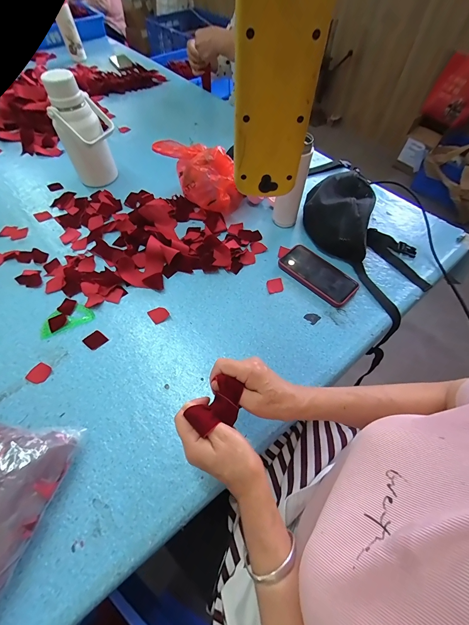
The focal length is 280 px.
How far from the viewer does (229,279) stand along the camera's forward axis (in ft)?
1.935

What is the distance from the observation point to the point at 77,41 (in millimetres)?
1162

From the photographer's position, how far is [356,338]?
516 mm

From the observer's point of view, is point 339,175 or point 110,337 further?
point 339,175

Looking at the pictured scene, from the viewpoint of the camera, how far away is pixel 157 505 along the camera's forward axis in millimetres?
379

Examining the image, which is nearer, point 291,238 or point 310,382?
point 310,382

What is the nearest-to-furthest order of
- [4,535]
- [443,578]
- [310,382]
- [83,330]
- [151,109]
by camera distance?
[443,578] → [4,535] → [310,382] → [83,330] → [151,109]

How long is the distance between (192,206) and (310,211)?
28.6 cm

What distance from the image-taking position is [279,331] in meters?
0.526

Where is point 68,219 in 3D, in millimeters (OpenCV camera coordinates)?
(-402, -227, 678)

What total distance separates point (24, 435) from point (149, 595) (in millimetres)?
417

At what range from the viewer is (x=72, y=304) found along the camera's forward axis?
549mm

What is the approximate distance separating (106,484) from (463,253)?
0.833m

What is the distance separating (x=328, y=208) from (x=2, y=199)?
0.820m

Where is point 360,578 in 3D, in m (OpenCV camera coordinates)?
(0.092, 0.194, 0.203)

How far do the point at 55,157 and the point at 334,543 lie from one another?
1079 millimetres

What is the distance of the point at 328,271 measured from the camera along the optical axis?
1.918ft

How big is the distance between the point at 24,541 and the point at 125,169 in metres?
0.820

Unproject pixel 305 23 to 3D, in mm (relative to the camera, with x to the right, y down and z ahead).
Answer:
(41, -168, 163)

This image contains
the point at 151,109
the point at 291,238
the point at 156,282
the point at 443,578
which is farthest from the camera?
the point at 151,109

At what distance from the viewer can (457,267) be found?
0.700 metres

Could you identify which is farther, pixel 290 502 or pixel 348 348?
pixel 348 348

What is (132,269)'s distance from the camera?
1.953 feet
